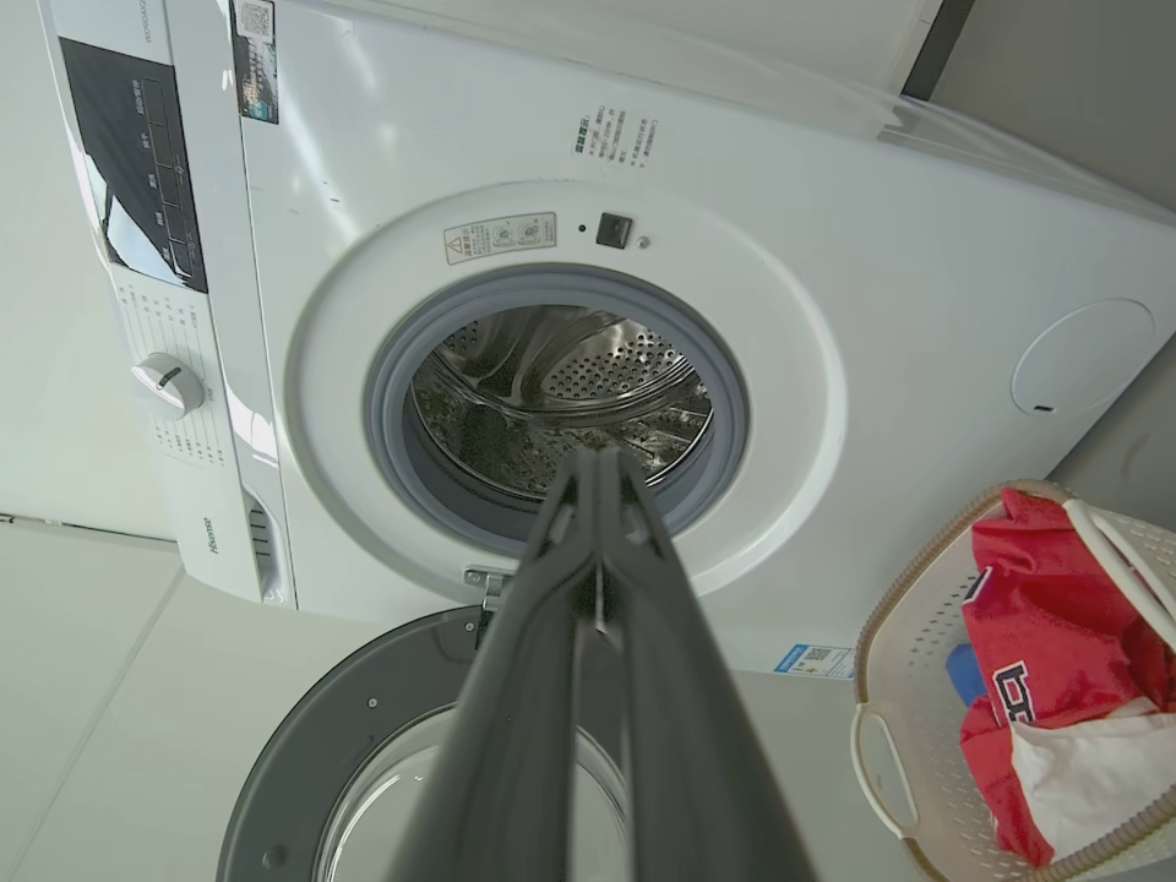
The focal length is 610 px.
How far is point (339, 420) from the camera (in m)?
0.531
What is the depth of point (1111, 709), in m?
0.398
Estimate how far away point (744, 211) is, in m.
0.397
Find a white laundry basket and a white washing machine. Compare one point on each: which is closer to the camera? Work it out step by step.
White laundry basket: at (903, 641), depth ≈ 58.9 cm
White washing machine: at (505, 230), depth ≈ 42.5 cm
Compare the depths: 42.5 < 58.9
Closer: white washing machine
